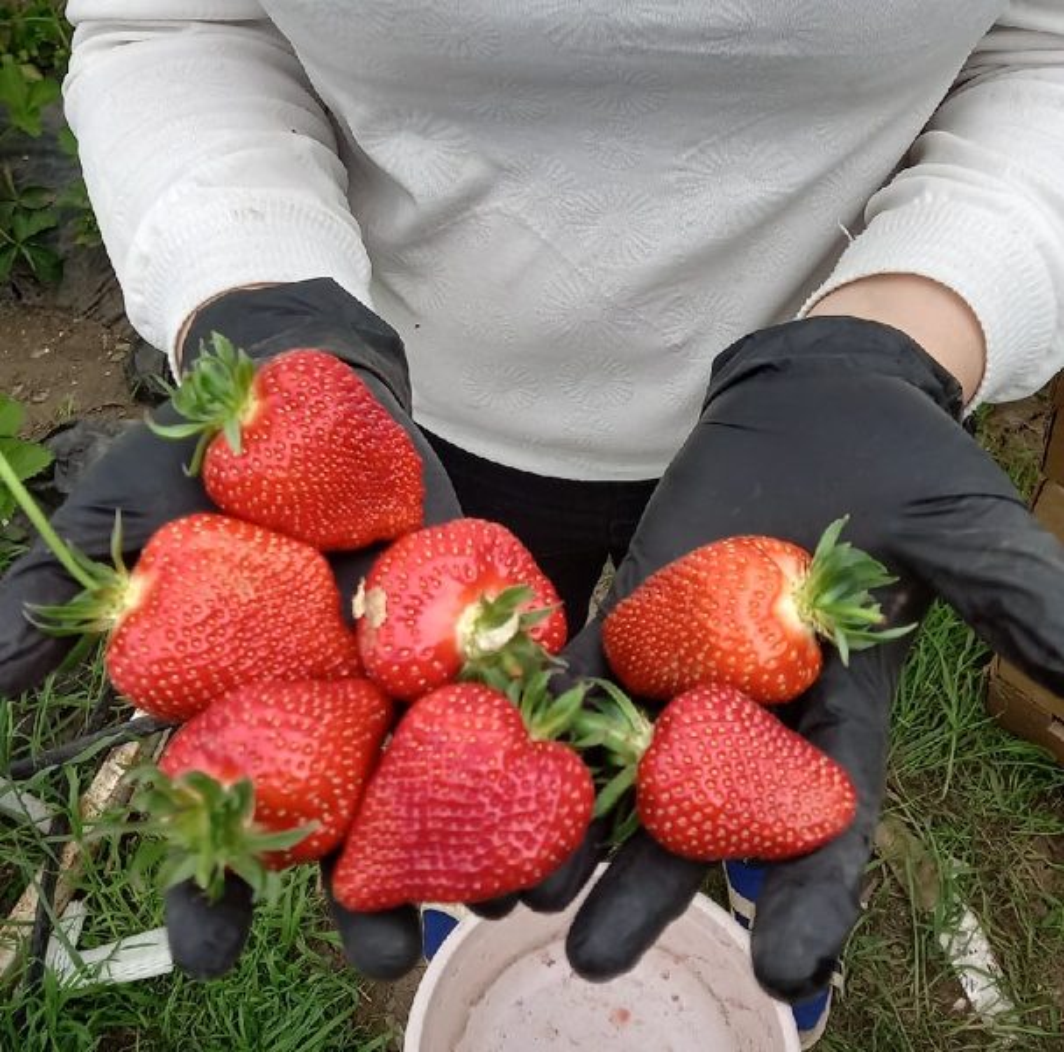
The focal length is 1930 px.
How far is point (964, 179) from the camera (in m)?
0.582
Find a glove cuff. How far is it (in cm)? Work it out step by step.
Pixel: (837, 358)
Opposite edges: (719, 355), (956, 379)
Size in pixels = sqrt((956 - 719)^2 + (379 - 355)^2) = 238 px
Physical size: about 7.0 cm
Distance from the camera = focal length * physical size / size in pixels = 1930 * 7.0 / 238 = 56.8 cm
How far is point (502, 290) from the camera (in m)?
0.615
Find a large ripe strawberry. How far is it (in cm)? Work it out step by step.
Pixel: (207, 612)
Opposite edges: (32, 612), (340, 616)
Size in pixels = sqrt((340 - 32)^2 + (616 - 612)^2) = 308 px
Physical size: about 8.4 cm
Distance from the camera = focal length * physical size / size in pixels = 1930 * 8.4 / 308 = 52.6 cm
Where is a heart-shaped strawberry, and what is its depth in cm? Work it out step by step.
Pixel: (719, 775)
Opposite edges: (575, 723), (849, 821)
Size in pixels = sqrt((849 - 575)^2 + (821 - 723)^2) = 291 px
Physical size: about 7.7 cm
Distance from the camera = focal length * physical size / size in pixels = 1930 * 7.7 / 291 = 51.1 cm
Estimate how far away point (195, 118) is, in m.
0.593
